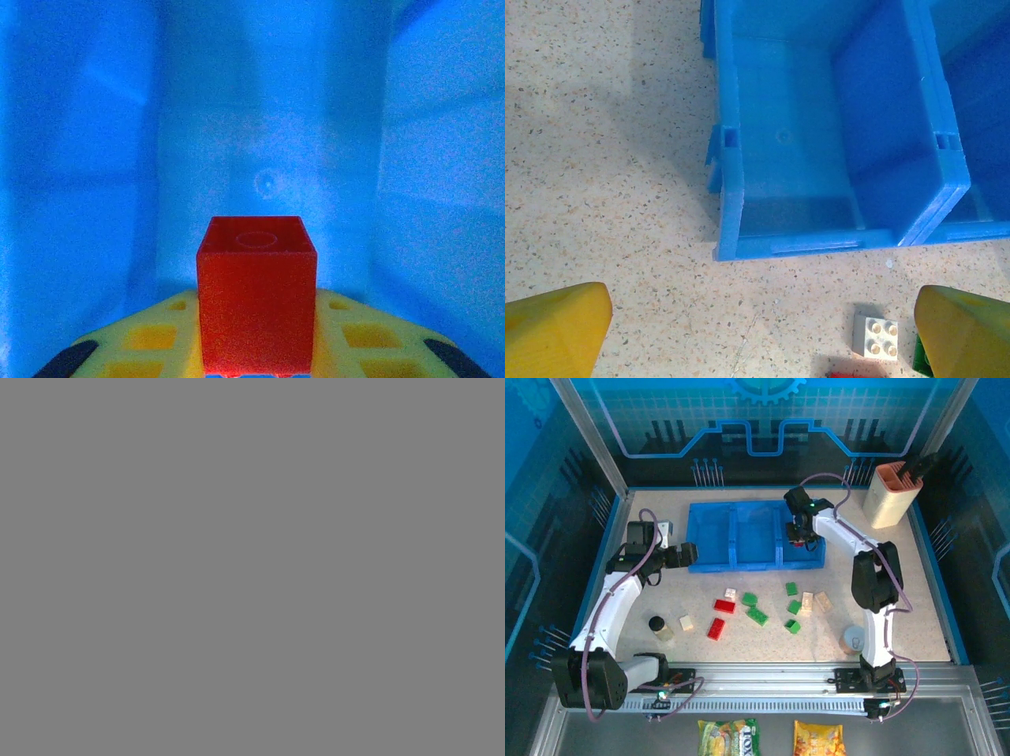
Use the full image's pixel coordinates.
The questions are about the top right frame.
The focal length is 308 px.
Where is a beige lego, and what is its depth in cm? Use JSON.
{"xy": [877, 337], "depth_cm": 25.6}
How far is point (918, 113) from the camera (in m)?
0.216
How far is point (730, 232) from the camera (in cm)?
18.5
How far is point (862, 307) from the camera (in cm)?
28.0
